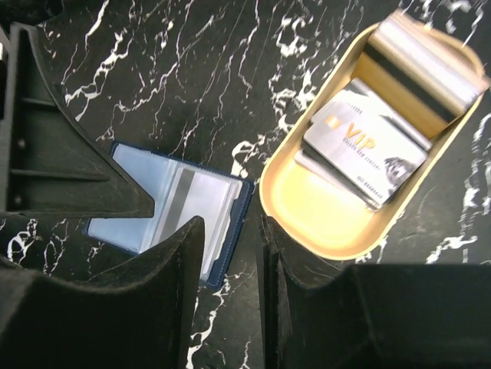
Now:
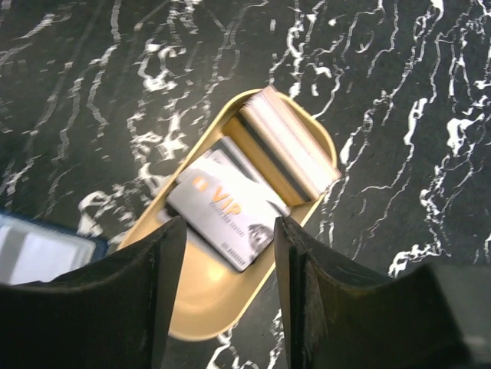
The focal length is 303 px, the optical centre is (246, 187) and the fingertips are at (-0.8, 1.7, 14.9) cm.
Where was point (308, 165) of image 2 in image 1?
[448, 77]
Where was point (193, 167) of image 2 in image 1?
[325, 109]
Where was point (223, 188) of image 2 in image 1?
[355, 124]
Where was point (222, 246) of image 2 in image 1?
[357, 179]
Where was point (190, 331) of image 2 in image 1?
[329, 253]
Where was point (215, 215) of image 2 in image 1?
[349, 150]
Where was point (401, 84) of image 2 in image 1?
out of view
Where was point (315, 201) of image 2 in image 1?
[461, 116]
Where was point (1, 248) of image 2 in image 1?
[178, 183]
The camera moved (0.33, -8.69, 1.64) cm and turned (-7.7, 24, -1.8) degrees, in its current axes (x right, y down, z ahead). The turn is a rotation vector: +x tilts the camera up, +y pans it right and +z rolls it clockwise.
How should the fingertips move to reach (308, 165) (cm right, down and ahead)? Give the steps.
In image 1: (448, 77)
Lens distortion: small
With the camera's turn undone = (448, 77) rotated by (7.7, -24, 1.8) degrees = (307, 55)
Shift in y = 55 - 165 = -110 px
Pixels from centre = 55 - 187 = -132 px
Depth = (focal length * move down - pixels from centre * move ahead) / shift = (303 * (-8.69) - (-132) * 1.64) / (-110) = (-2633.07 - (-216.48)) / (-110) = -2416.59 / (-110) = 22.0 cm
Right of the camera = (x - centre x) * depth / focal length = (308 - 246) * 22.0 / 303 = 4.5 cm
Down from the camera = (y - centre y) * depth / focal length = (165 - 187) * 22.0 / 303 = -1.6 cm
Offset = (right, down, depth) - fingertips = (4.5, -1.6, 22.0) - (-0.8, 1.7, 14.9) = (5.3, -3.3, 7.1) cm
Between the fingers? no
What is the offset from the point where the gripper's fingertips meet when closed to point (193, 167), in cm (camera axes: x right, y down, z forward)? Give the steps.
In image 1: (325, 109)
Lens distortion: small
With the camera's turn undone = (325, 109) rotated by (7.7, -24, 1.8) degrees = (199, 66)
Shift in y = 66 - 167 = -101 px
Pixels from centre = 66 - 187 = -121 px
Depth = (focal length * move down - pixels from centre * move ahead) / shift = (303 * (-8.69) - (-121) * 1.64) / (-101) = (-2633.07 - (-198.44)) / (-101) = -2434.63 / (-101) = 24.1 cm
Right of the camera = (x - centre x) * depth / focal length = (193 - 246) * 24.1 / 303 = -4.2 cm
Down from the camera = (y - centre y) * depth / focal length = (167 - 187) * 24.1 / 303 = -1.6 cm
Offset = (right, down, depth) - fingertips = (-4.2, -1.6, 24.1) - (-0.8, 1.7, 14.9) = (-3.4, -3.3, 9.2) cm
Between the fingers? no
